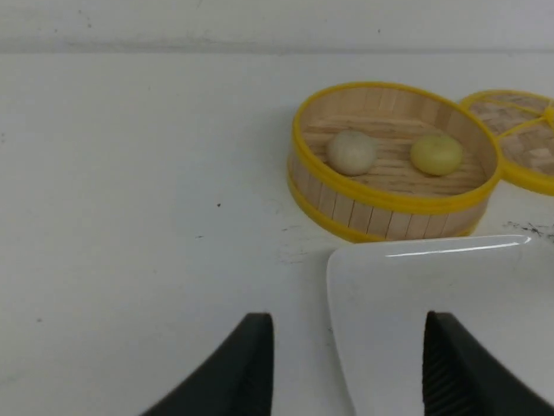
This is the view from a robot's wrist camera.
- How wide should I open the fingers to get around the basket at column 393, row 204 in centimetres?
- Roughly 22.4 cm.
